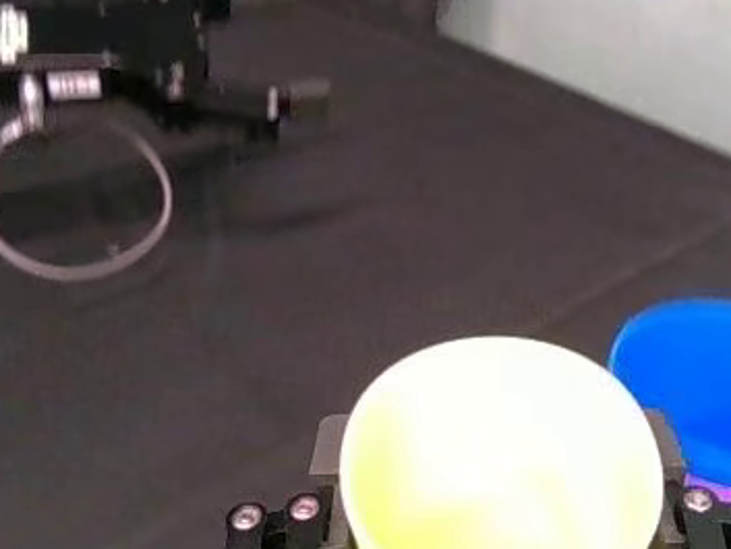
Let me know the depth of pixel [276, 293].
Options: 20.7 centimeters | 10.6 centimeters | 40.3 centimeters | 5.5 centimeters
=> 40.3 centimeters
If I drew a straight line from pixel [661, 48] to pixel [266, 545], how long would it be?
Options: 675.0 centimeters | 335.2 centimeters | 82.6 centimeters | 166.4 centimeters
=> 82.6 centimeters
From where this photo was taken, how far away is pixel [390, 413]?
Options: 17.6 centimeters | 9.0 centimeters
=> 17.6 centimeters
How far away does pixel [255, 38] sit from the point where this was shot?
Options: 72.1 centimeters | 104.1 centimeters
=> 72.1 centimeters
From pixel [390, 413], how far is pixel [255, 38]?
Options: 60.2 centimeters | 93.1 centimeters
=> 60.2 centimeters
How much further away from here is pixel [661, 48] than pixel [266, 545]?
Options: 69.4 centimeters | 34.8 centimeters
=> 69.4 centimeters
